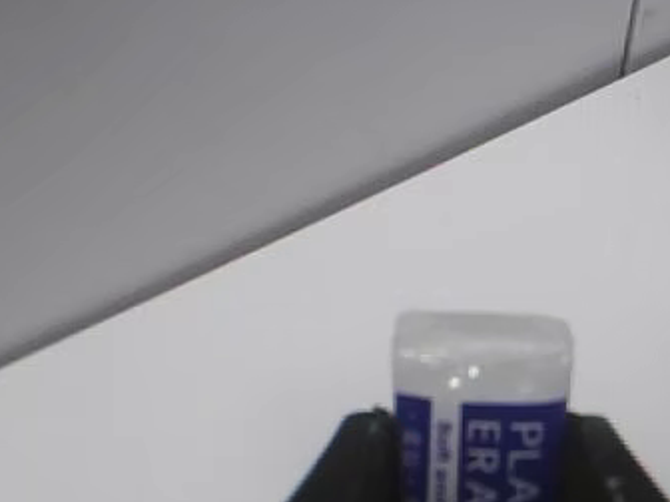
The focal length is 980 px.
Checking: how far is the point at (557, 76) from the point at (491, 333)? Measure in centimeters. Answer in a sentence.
The Euclidean distance from the point at (557, 76) to the point at (491, 333) measures 29.7 centimeters.
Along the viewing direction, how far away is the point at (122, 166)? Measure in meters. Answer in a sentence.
Looking through the camera, the point at (122, 166) is about 0.310 meters away.
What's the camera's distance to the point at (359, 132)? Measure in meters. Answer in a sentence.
Relative to the camera, the point at (359, 132) sits at a depth of 0.353 meters.
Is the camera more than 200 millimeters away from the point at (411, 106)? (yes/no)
Yes.
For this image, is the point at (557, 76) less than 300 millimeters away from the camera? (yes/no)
No.
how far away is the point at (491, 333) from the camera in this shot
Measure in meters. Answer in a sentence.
From where the picture was taken, the point at (491, 333) is about 0.110 meters away.
